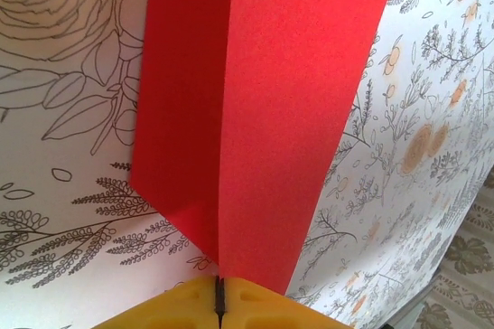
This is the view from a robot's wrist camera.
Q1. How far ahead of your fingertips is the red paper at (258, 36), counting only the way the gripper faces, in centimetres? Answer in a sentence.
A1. Ignoring sideways offset, the red paper at (258, 36) is ahead of the fingertips along the gripper's pointing direction by 1.6 cm.

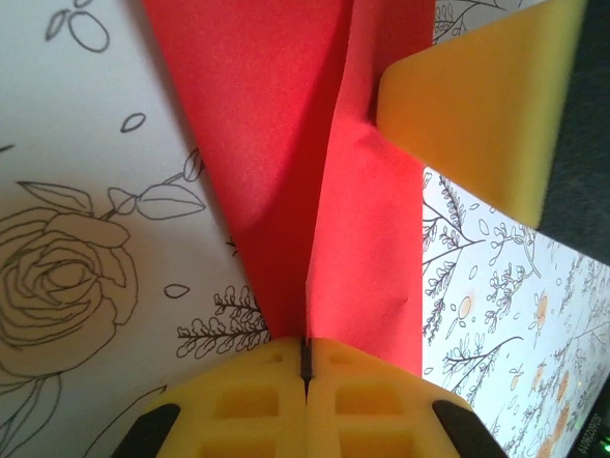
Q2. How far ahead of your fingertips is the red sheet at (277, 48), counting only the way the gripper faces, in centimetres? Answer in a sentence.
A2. Ignoring sideways offset, the red sheet at (277, 48) is ahead of the fingertips along the gripper's pointing direction by 1.0 cm.

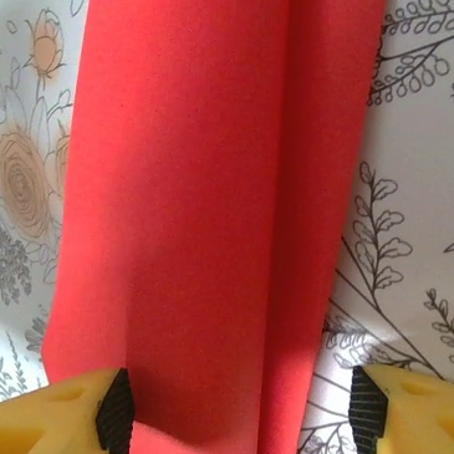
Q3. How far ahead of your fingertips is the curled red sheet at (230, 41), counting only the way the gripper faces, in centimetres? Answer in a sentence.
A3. Ignoring sideways offset, the curled red sheet at (230, 41) is ahead of the fingertips along the gripper's pointing direction by 1.0 cm.

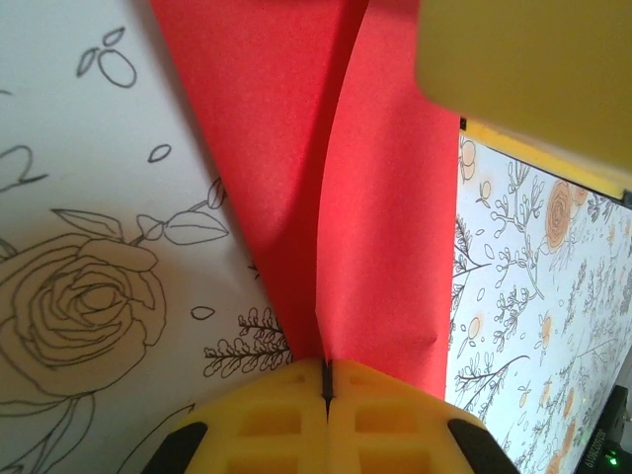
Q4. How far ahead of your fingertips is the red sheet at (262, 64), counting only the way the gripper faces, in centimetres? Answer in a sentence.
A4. Ignoring sideways offset, the red sheet at (262, 64) is ahead of the fingertips along the gripper's pointing direction by 0.6 cm.

